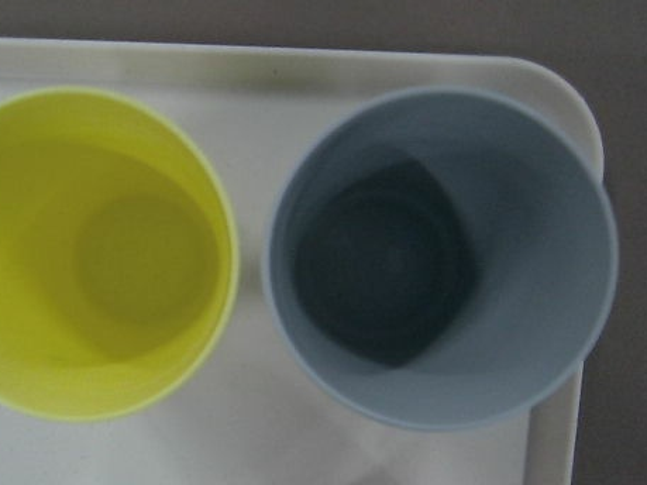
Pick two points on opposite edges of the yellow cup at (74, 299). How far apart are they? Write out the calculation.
Actual size ≈ 7.5 cm
Edges: (74, 88), (74, 419)
Size in the image = 419 - 88 = 331 px
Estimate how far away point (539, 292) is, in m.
0.166
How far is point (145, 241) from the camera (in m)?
0.228
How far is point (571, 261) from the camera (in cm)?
15.3
